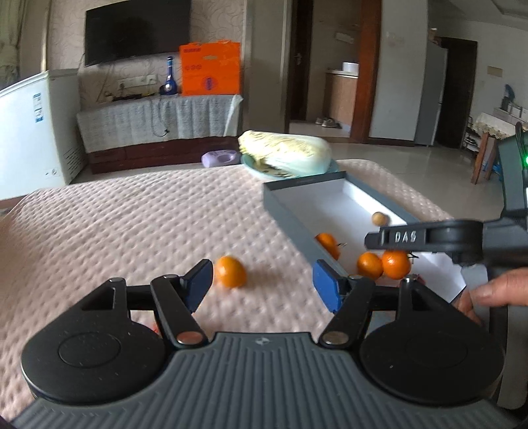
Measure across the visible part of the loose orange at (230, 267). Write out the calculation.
True size ≈ 3.6 cm
Edges: (230, 256), (230, 289)
Size in pixels = 289 - 256 = 33 px
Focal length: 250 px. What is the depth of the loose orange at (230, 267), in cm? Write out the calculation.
Depth = focal length × true size / size in pixels = 250 × 3.6 / 33 = 27.3 cm
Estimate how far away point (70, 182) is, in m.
1.411
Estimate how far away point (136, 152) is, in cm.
161.4
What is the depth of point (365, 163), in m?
0.619
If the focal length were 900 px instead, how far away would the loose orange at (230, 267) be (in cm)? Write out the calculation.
Depth = focal length × true size / size in pixels = 900 × 3.6 / 33 = 98.2 cm
